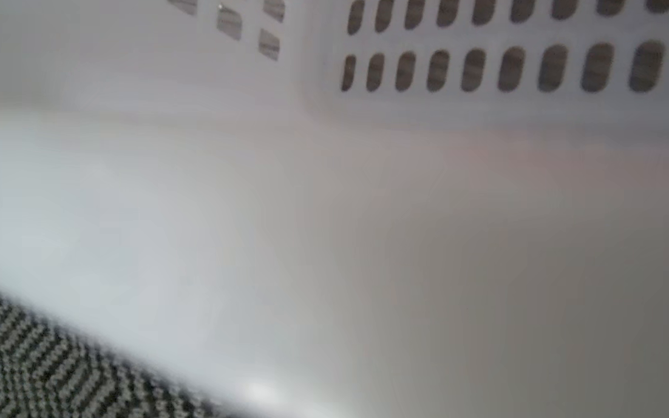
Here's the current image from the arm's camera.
When you look at this picture and think about how far things are from the camera, which would you say is nearer, point (612, 80) or point (419, 61)? Answer: Point (612, 80) is nearer the lens.
From the camera's point of view, which is nearer: point (597, 4) or point (353, 84)? Answer: Looks like point (597, 4).
How much distance lies between point (612, 80) and point (353, 84), point to point? Answer: Approximately 70 millimetres.
Report the point-to-point distance between point (597, 4) and point (419, 61). Answer: About 44 millimetres, straight-line.
